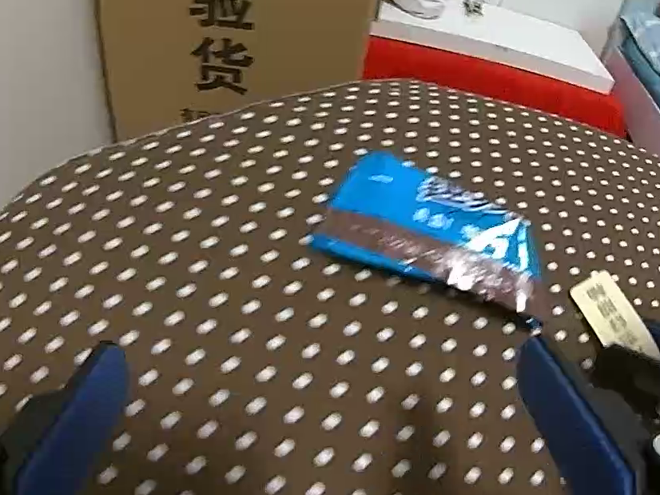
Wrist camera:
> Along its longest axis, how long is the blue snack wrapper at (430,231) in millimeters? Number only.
89
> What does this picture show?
A shiny blue and brown packet lies on a brown surface with white dots, with the tips of a blue and black gripper at the bottom of the view.
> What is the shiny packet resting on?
The brown surface with white dots
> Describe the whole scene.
A brown surface with white dots fills most of the view, with a shiny blue and brown packet on it and a small cream label-like piece at the right edge. Behind it are a cardboard box with large black characters and a white top above something red. Blue and black gripper fingers reach in from the bottom corners.
